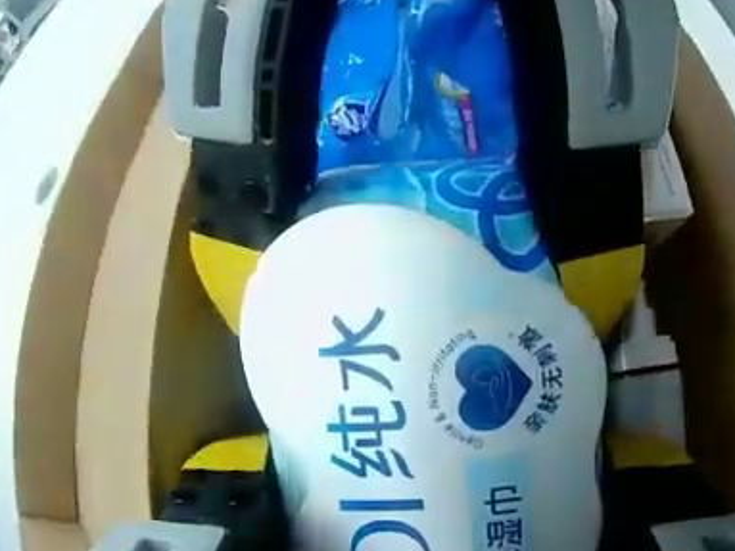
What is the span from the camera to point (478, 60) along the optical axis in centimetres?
15.7

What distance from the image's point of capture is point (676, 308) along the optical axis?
11.2 centimetres

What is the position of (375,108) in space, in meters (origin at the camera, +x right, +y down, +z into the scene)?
(0.002, -0.063, 0.144)

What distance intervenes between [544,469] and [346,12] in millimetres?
205

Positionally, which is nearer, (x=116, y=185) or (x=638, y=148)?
(x=638, y=148)

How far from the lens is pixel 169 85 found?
2.77 inches

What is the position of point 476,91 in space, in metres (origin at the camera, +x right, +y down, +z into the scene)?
(0.043, -0.075, 0.149)

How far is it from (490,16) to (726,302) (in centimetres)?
16.5

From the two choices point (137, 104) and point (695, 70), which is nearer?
point (695, 70)

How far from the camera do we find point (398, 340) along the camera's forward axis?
2.96 inches

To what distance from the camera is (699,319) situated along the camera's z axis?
0.097 metres

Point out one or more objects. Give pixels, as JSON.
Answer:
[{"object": "open brown cardboard shoe box", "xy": [106, 294]}]

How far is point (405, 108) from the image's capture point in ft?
0.453

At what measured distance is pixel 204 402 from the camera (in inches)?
4.01

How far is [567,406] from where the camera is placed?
69 millimetres

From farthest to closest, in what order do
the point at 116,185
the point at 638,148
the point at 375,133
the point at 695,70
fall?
the point at 116,185 → the point at 375,133 → the point at 695,70 → the point at 638,148

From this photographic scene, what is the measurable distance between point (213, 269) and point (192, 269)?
21 millimetres

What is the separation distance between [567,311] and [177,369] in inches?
3.66
